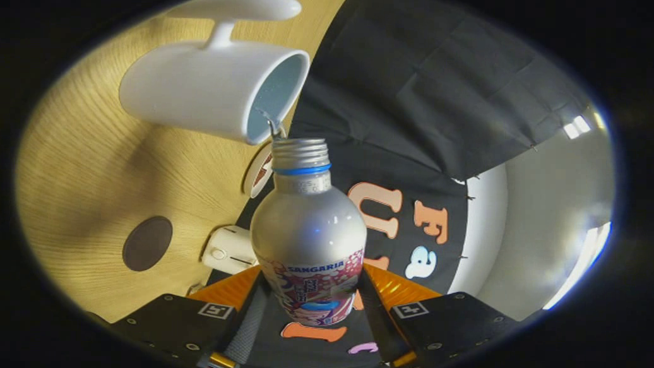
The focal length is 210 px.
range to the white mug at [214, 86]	7 centimeters
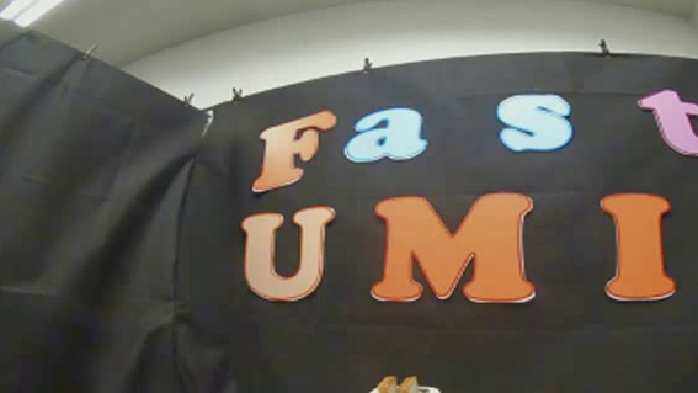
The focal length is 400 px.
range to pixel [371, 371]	90 centimeters
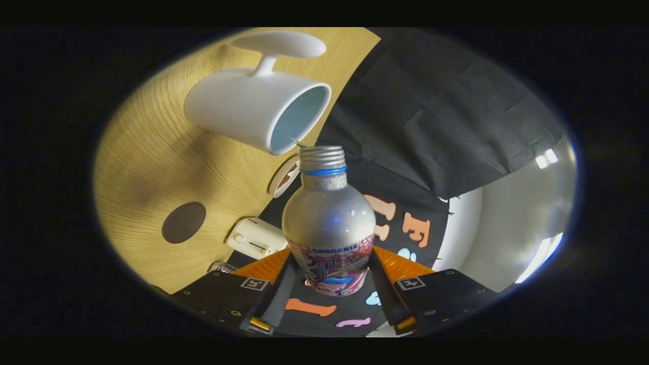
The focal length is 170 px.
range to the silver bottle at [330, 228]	9 centimeters
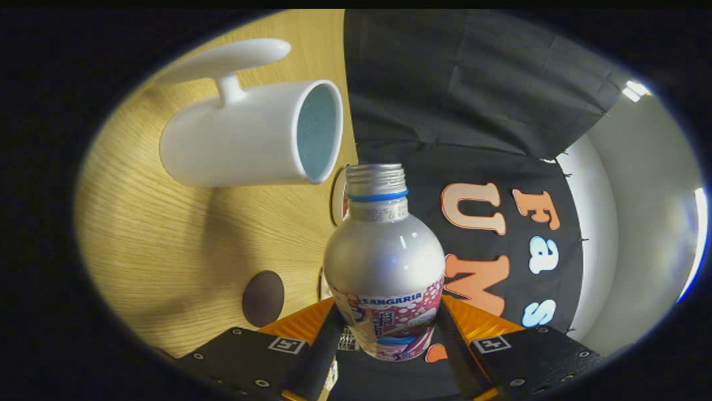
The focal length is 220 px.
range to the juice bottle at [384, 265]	9 centimeters
